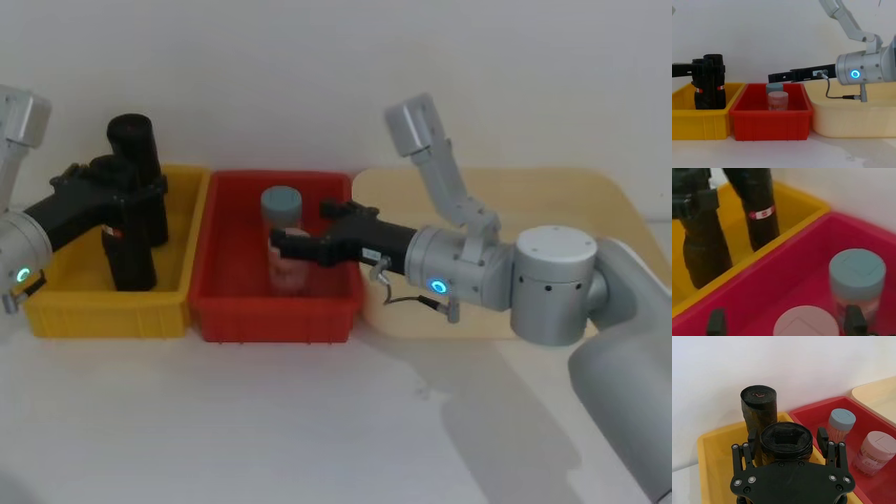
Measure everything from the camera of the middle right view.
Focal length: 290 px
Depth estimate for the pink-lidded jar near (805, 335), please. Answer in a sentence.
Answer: From the lens, the pink-lidded jar near (805, 335) is about 212 millimetres away.
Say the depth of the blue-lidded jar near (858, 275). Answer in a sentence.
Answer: The camera's distance to the blue-lidded jar near (858, 275) comes out to 252 millimetres.
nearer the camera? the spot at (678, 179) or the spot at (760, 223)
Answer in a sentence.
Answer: In the depth comparison of the spot at (678, 179) and the spot at (760, 223), the closer one is the spot at (678, 179).
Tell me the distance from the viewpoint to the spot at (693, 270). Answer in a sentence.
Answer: Along the camera's viewing axis, the spot at (693, 270) is 338 millimetres out.
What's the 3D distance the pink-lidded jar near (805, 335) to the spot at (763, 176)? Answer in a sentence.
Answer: The estimated distance from the spot at (763, 176) to the pink-lidded jar near (805, 335) is 189 millimetres.
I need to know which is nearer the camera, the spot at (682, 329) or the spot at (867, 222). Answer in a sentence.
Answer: The nearer to the camera, of the spot at (682, 329) and the spot at (867, 222), is the spot at (682, 329).
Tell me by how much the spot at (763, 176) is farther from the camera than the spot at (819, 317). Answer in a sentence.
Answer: In this image, the spot at (763, 176) is behind the spot at (819, 317) by roughly 100 millimetres.
